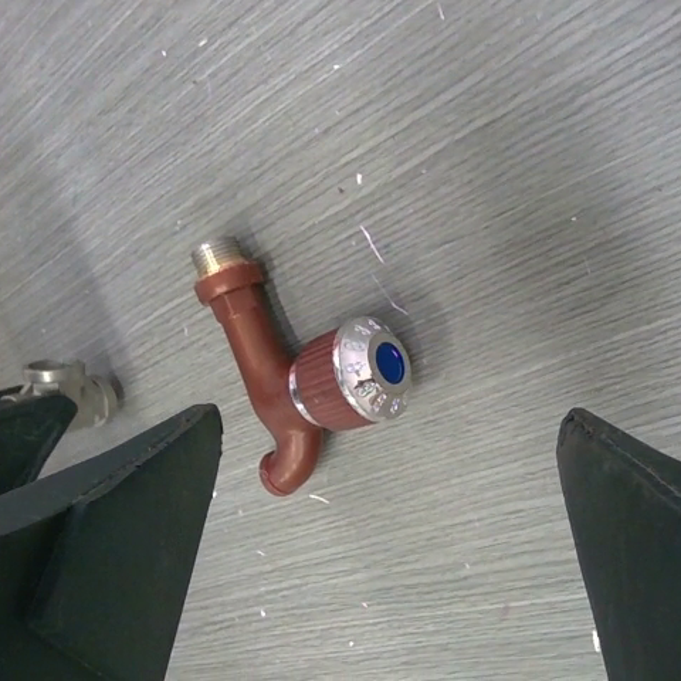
Question: To bring the silvery tee fitting @ (56, 376) horizontally closer to the reddish-brown faucet @ (335, 390), is moving it leftward in the image the wrong way?
Answer: yes

Question: Suppose a gust pushed the silvery tee fitting @ (56, 376) rightward in the camera's view. Would that bring it nearer to the reddish-brown faucet @ (335, 390) side to side?
Answer: yes

